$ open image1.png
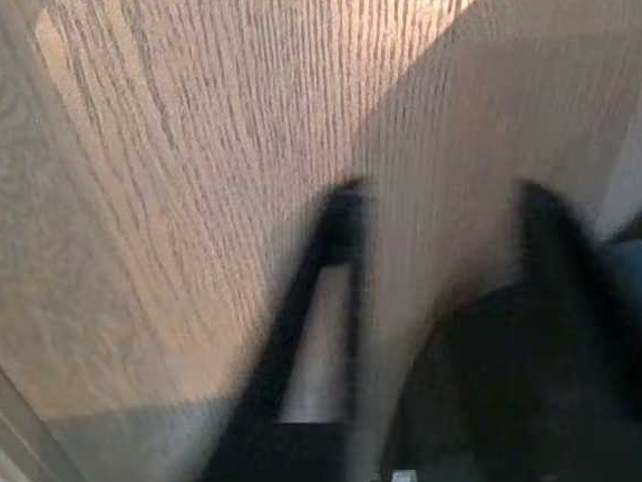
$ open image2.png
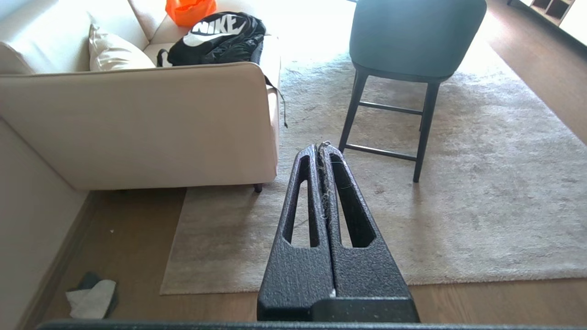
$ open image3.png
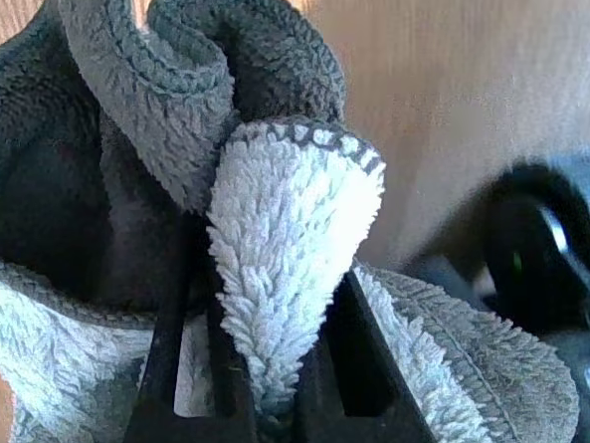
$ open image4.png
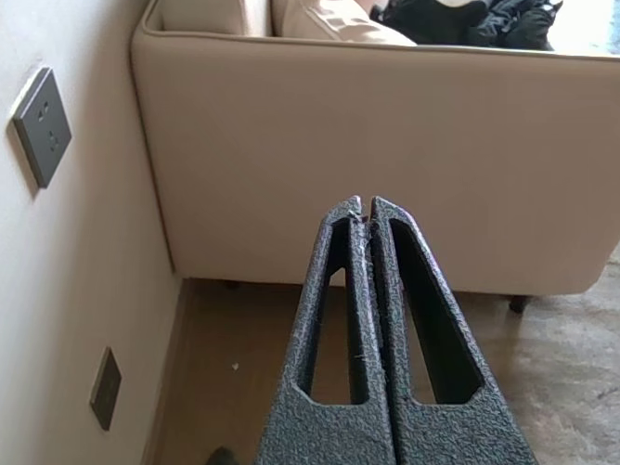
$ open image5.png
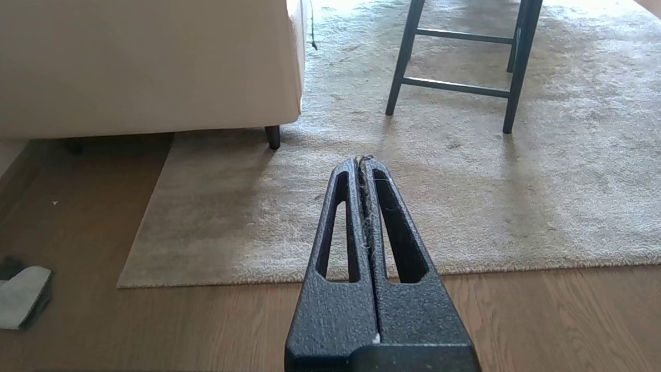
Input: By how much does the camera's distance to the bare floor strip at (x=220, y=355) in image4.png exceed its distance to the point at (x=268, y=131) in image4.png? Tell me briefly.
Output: 332 millimetres.
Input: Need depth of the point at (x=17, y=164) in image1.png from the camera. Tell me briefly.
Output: The depth is 472 millimetres.
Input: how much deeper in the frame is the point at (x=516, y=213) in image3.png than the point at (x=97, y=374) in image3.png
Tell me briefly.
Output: Close to 386 millimetres.
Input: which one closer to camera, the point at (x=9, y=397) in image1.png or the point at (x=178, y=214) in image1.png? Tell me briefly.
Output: It looks like the point at (x=178, y=214) in image1.png is nearer.
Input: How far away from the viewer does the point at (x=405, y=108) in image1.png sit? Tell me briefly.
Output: It's roughly 467 millimetres from the lens.
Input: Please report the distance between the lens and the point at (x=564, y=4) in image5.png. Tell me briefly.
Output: That's 1686 millimetres.
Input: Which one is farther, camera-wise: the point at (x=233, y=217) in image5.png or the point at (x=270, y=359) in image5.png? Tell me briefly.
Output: The point at (x=233, y=217) in image5.png is the farther one.
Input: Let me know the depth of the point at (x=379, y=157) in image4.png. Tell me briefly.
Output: The camera is 975 millimetres from the point at (x=379, y=157) in image4.png.
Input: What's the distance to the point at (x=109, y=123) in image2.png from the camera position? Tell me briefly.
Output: 957 millimetres, roughly.
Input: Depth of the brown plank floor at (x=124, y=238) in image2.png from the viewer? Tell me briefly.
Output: That's 1246 millimetres.
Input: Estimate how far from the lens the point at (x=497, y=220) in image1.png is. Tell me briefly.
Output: Looks like 559 millimetres.
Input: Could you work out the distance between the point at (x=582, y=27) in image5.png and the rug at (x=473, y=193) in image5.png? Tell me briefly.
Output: 1147 millimetres or so.
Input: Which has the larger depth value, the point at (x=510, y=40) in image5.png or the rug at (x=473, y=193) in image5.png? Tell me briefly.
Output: The point at (x=510, y=40) in image5.png is the more distant one.
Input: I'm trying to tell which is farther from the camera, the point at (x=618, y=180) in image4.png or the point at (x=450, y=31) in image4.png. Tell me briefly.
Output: The point at (x=450, y=31) in image4.png is further.
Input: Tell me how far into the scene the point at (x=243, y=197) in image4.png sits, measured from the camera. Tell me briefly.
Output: That's 1047 millimetres.
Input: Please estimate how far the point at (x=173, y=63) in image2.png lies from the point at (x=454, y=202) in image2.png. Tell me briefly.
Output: Estimated: 1343 millimetres.
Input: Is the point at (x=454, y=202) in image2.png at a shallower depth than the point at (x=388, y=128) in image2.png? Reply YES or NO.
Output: YES.
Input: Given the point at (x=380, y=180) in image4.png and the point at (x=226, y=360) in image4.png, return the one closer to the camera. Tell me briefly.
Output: That's the point at (x=380, y=180) in image4.png.
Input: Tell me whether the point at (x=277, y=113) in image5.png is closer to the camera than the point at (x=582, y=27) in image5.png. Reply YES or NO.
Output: YES.
